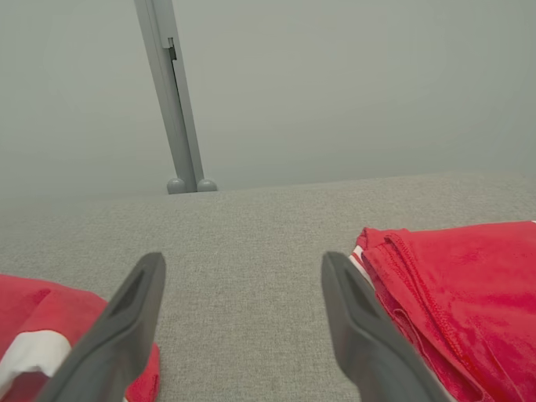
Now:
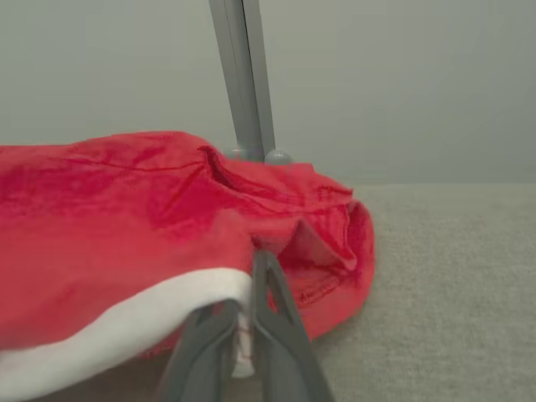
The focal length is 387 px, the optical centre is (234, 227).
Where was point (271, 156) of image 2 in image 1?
[201, 184]
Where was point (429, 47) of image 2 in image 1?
[294, 112]
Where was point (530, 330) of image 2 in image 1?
[303, 226]
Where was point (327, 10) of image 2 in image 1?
[230, 91]
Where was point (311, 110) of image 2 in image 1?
[226, 153]
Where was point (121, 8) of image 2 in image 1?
[91, 86]
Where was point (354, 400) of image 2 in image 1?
[233, 251]
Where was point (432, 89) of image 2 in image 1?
[300, 138]
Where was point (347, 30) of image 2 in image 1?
[244, 102]
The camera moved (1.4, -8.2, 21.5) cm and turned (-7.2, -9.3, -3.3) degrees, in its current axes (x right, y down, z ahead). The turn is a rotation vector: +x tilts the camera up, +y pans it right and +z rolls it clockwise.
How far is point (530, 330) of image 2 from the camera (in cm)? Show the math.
Match in image 1: (303, 226)
Lens distortion: too large to triangulate
Depth: about 14.6 cm
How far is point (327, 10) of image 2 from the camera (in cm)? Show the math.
Match in image 1: (230, 91)
Lens distortion: small
Without the rotation = (230, 91) rotated by (7.2, 9.3, 3.3) degrees = (305, 33)
Shift in y = 33 - 10 = 23 px
Pixels from centre = 33 - 227 = -194 px
Depth = (focal length * move down - pixels from centre * move ahead) / shift = (387 * (-8.2) - (-194) * 21.5) / 23 = (-3173.4 - (-4171)) / 23 = 997.6 / 23 = 43.4 cm
